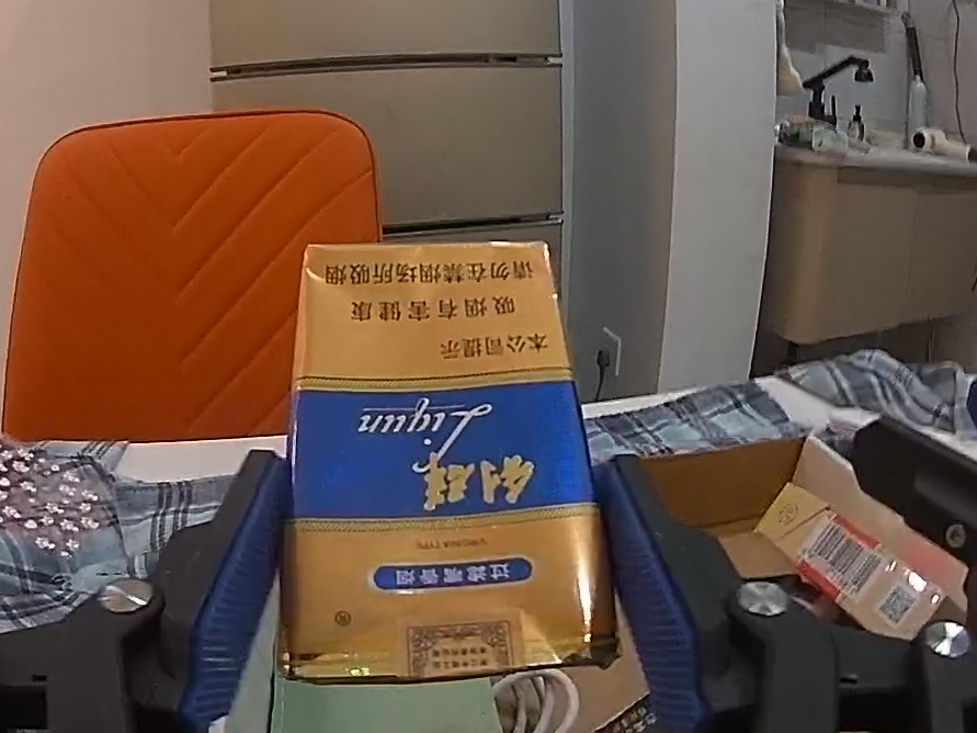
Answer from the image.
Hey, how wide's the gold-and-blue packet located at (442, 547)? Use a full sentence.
A gripper closing on the gold-and-blue packet located at (442, 547) needs an opening of about 0.052 m.
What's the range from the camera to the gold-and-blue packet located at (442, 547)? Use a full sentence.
The gold-and-blue packet located at (442, 547) is at a depth of 0.104 m.
